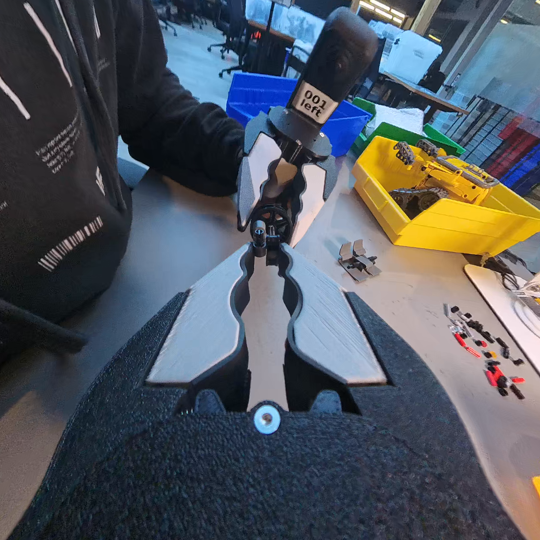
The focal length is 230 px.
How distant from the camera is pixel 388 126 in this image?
1.880 ft

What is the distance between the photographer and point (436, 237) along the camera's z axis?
1.307 feet

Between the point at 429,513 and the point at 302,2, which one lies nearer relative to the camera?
the point at 429,513

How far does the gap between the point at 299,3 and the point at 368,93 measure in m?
3.96

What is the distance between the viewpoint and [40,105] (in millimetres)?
130

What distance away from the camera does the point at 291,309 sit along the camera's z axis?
0.369 ft

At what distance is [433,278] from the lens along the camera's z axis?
0.37 metres

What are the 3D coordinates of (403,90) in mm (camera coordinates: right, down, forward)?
(1681, -2253, 2922)

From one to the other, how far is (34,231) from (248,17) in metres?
2.95

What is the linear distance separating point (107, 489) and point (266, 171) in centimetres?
19.3

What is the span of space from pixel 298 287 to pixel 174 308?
0.161ft

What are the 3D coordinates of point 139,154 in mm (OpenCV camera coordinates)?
(-196, -174, 352)

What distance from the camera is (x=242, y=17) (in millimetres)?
2653

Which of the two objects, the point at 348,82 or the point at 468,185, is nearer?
the point at 348,82

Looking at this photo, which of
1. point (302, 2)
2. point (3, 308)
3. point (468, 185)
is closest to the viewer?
point (3, 308)

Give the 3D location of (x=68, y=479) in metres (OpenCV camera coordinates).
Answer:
(-0.040, 0.041, 0.046)

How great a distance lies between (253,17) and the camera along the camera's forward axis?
205.4 centimetres

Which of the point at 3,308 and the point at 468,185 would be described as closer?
the point at 3,308

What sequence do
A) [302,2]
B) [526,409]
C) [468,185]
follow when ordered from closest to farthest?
1. [526,409]
2. [468,185]
3. [302,2]

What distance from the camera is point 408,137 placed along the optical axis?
1.960ft

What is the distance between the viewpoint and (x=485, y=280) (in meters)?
0.41

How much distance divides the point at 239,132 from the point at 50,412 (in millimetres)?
345
